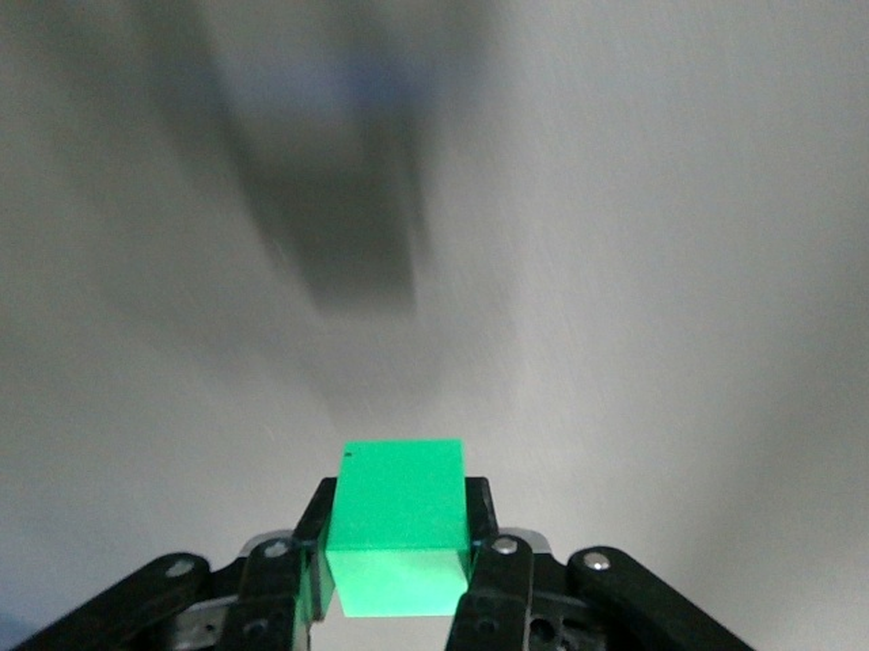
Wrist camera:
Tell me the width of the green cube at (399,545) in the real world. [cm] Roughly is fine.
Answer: My estimate is 3 cm.
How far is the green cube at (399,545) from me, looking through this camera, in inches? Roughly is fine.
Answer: I'd estimate 5 in.
